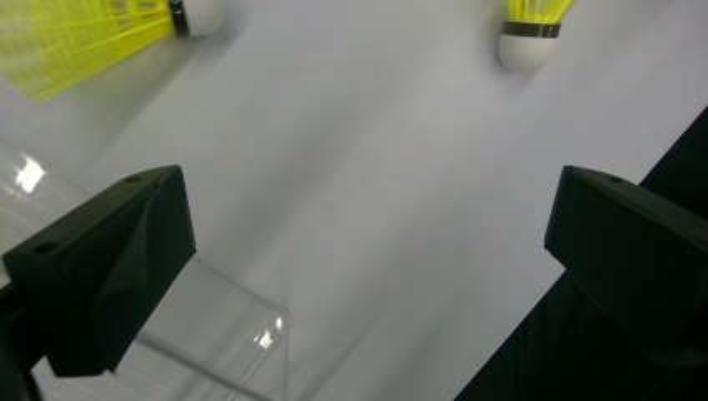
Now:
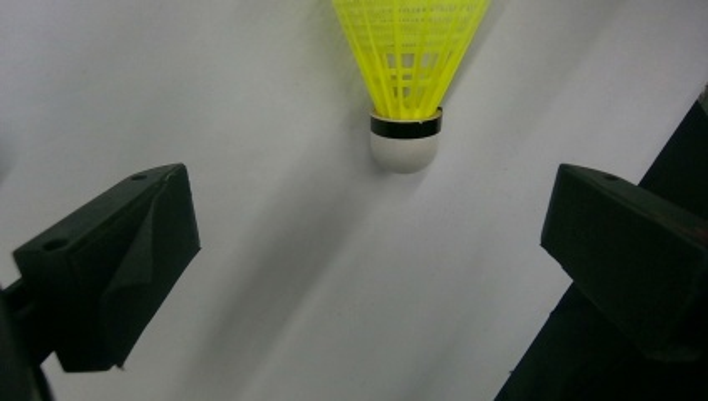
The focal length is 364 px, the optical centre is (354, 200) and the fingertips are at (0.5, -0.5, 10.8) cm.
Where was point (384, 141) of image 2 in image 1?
[513, 39]
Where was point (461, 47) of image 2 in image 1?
out of view
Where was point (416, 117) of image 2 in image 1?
[546, 20]
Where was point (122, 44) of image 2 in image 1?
out of view
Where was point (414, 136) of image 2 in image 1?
[540, 35]
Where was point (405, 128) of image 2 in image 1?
[534, 28]
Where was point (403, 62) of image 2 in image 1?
out of view
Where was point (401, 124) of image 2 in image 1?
[532, 24]
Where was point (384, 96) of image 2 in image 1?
[521, 4]
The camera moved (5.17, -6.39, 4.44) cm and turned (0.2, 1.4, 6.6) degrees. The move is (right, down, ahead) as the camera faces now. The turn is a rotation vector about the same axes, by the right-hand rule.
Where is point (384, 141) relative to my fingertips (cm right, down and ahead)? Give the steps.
Same point in image 1: (513, 39)
Lens distortion: small
Corrected for the turn = (513, 39) rotated by (-0.2, -1.4, -6.6) degrees = (483, 26)
Disparity in y = 26 − 141 = -115 px
Pixels from centre = 26 − 200 = -174 px
Depth = (focal length × move down − pixels from centre × move ahead) ÷ disparity = (364 × (-6.39) − (-174) × 4.44) ÷ (-115) = (-2325.96 − (-772.56)) ÷ (-115) = -1553.4 ÷ (-115) = 13.5 cm
Right of the camera = (x − centre x) × depth ÷ focal length = (384 − 354) × 13.5 ÷ 364 = 1.1 cm
Down from the camera = (y − centre y) × depth ÷ focal length = (141 − 200) × 13.5 ÷ 364 = -2.2 cm
From the fingertips = (right, down, depth) − fingertips = (1.1, -2.2, 13.5) − (0.5, -0.5, 10.8) = (0.6, -1.7, 2.7) cm
Would closing now pinch that exact spot? no
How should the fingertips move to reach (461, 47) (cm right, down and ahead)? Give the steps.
Same point in image 1: out of view, so can't triangulate
Estimated depth ≈ 11.6 cm
Right of the camera = (x − centre x) × depth ÷ focal length = (461 − 354) × 11.6 ÷ 364 = 3.4 cm
Down from the camera = (y − centre y) × depth ÷ focal length = (47 − 200) × 11.6 ÷ 364 = -4.9 cm
From the fingertips = (right, down, depth) − fingertips = (3.4, -4.9, 11.6) − (0.5, -0.5, 10.8) = (2.9, -4.4, 0.8) cm
Would closing now pinch that exact spot? no
